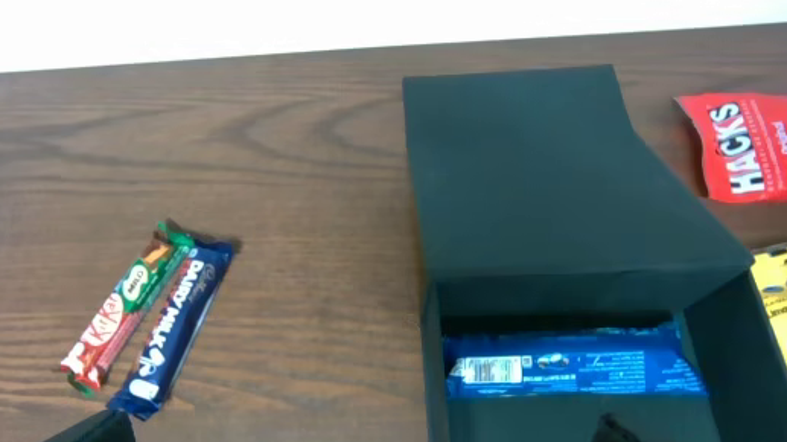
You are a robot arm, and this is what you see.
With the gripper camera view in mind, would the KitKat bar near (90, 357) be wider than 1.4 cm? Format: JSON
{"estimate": true}

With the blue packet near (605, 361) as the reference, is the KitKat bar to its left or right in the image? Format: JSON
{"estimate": "left"}

